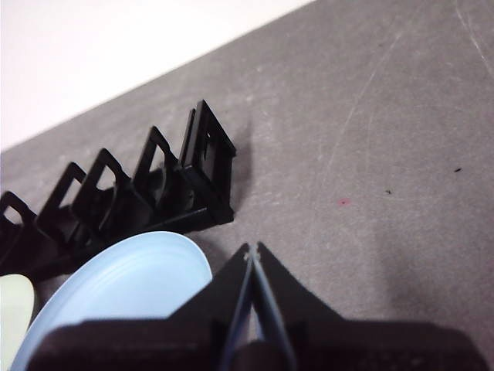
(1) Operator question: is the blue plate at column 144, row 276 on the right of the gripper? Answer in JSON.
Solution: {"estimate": false}
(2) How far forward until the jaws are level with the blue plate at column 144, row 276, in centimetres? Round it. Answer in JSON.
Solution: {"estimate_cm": 17}
